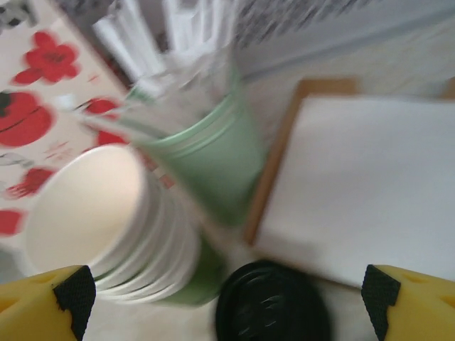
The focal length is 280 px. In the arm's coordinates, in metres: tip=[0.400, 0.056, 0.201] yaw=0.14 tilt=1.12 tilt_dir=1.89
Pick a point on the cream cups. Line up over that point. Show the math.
Cream cups: pixel (86, 214)
Spot straight below the gripper: (301, 334)
Offset right in the image: about -0.133 m
Offset up in the image: about 0.075 m
Image right, in the arm's axes = (cos(yaw), sin(yaw)) = (cos(0.14), sin(0.14)) = (0.990, 0.140)
Image up, in the arm's axes = (-sin(yaw), cos(yaw)) = (-0.140, 0.990)
Move = offset right * image right + offset up * image up = -0.133 * (0.990, 0.140) + 0.075 * (-0.140, 0.990) = (-0.142, 0.056) m
Target = tip + move = (0.400, 0.056) + (-0.142, 0.056) = (0.258, 0.112) m
Length of the move = sqrt((-0.142)^2 + 0.056^2) = 0.153 m
Lined up before the move (within 0.02 m)? 0.153 >= 0.02, so no
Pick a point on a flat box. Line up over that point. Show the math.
Flat box: pixel (362, 185)
Spot straight below the gripper: (301, 334)
Offset right in the image: about 0.077 m
Offset up in the image: about 0.121 m
Image right, in the arm's axes = (cos(yaw), sin(yaw)) = (cos(0.14), sin(0.14)) = (0.990, 0.140)
Image up, in the arm's axes = (-sin(yaw), cos(yaw)) = (-0.140, 0.990)
Move = offset right * image right + offset up * image up = 0.077 * (0.990, 0.140) + 0.121 * (-0.140, 0.990) = (0.059, 0.131) m
Target = tip + move = (0.400, 0.056) + (0.059, 0.131) = (0.459, 0.187) m
Length of the move = sqrt(0.059^2 + 0.131^2) = 0.144 m
Lined up before the move (within 0.02 m)? 0.144 >= 0.02, so no
